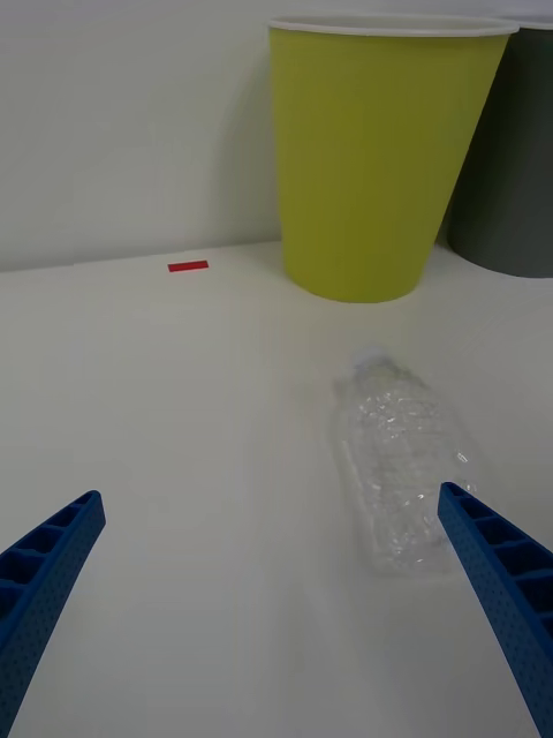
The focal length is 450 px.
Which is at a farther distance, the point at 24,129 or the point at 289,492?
the point at 24,129

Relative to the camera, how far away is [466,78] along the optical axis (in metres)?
0.330

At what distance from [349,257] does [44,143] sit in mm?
329

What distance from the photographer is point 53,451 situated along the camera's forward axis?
31.5 cm

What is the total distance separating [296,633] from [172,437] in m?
0.156

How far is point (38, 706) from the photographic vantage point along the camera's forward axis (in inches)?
8.01

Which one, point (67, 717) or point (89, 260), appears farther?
point (89, 260)

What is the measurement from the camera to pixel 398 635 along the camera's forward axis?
9.07 inches

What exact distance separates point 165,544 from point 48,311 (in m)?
0.297

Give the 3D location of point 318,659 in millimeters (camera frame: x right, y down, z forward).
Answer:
(22, 142, 222)

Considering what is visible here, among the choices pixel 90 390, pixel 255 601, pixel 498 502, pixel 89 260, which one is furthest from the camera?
pixel 89 260

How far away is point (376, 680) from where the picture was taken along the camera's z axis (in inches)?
8.49

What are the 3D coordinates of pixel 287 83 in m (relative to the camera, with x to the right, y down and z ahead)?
(0.010, -0.232, 0.363)

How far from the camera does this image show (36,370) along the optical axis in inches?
15.09

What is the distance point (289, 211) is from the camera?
44.8 cm

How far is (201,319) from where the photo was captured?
1.468 ft

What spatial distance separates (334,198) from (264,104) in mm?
171

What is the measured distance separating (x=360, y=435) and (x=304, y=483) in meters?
0.059

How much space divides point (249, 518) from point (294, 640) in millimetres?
73

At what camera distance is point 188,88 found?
456 mm

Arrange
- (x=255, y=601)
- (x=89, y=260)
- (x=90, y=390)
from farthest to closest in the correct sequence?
(x=89, y=260) → (x=90, y=390) → (x=255, y=601)

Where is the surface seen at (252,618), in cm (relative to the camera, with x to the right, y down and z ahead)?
(-1.1, 12.9, 23.6)

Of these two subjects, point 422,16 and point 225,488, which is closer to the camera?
point 225,488
